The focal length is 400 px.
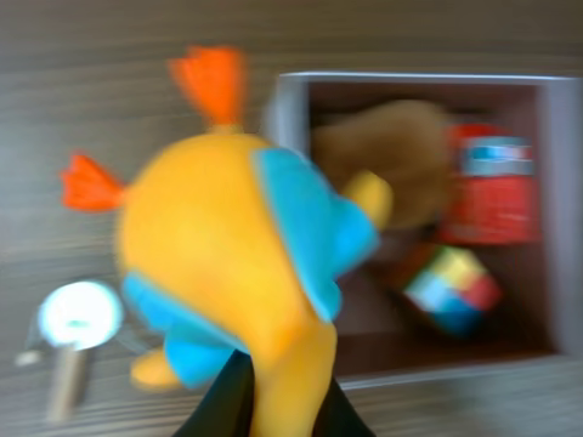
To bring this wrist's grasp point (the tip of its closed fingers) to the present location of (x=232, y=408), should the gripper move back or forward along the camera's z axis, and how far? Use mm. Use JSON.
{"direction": "back", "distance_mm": 33}

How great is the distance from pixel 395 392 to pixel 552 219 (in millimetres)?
188

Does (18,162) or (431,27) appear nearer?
(18,162)

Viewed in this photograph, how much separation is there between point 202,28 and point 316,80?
0.415 ft

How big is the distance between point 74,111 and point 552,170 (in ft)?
1.137

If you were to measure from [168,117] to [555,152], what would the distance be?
280 mm

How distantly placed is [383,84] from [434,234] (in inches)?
5.51

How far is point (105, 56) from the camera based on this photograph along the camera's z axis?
0.981 ft

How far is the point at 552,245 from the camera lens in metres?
0.271

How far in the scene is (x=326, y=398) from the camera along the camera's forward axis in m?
0.065

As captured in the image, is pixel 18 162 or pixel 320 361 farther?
pixel 18 162

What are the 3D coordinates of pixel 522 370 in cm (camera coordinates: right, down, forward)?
(21.3, 14.0, 36.6)

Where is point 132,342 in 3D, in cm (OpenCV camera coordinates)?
(-12.4, 9.7, 30.3)

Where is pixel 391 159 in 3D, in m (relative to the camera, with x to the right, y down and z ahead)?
(0.066, -0.039, 0.262)

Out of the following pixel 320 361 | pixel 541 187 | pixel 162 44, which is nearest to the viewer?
pixel 320 361

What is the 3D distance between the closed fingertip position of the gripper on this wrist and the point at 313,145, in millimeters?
197

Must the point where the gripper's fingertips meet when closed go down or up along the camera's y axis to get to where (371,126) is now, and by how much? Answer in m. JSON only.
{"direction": "up", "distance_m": 0.094}

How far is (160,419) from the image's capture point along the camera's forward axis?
0.307 meters

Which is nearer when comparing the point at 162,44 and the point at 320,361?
the point at 320,361

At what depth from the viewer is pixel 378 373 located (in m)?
0.247

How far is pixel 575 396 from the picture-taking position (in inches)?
14.80

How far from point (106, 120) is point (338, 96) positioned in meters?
0.177

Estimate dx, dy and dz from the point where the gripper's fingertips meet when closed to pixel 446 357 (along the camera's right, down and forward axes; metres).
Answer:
(0.111, 0.063, 0.180)

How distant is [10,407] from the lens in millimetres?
286

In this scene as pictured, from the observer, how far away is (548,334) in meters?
0.279

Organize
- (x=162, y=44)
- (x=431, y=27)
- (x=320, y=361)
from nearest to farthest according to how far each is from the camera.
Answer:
1. (x=320, y=361)
2. (x=162, y=44)
3. (x=431, y=27)

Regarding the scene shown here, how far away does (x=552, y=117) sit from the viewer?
26.8cm
